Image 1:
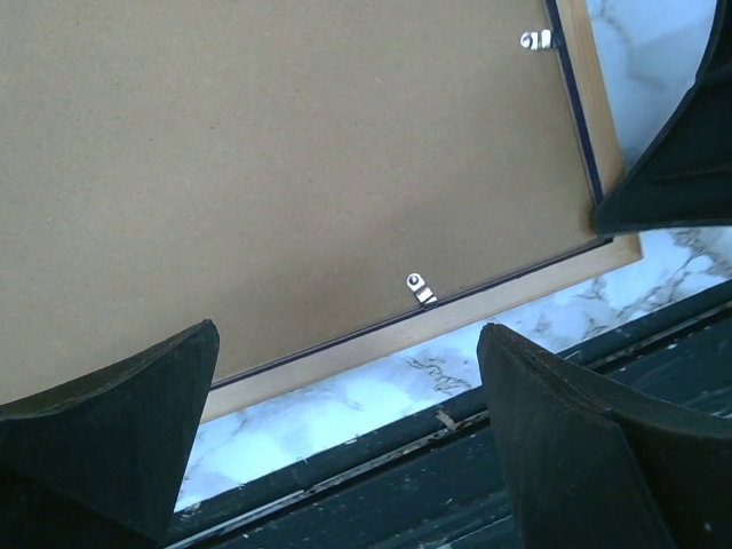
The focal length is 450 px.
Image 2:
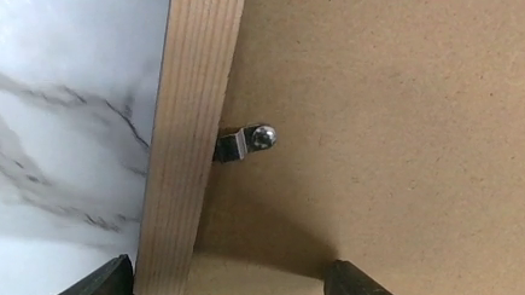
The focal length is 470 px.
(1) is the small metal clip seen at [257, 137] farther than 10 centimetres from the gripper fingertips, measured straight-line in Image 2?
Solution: no
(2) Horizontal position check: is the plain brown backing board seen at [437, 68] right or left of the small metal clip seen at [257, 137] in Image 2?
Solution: right
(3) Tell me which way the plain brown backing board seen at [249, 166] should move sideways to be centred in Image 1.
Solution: right
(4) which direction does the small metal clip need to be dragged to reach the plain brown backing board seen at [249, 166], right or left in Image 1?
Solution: left
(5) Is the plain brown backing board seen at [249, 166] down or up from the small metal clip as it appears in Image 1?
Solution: up
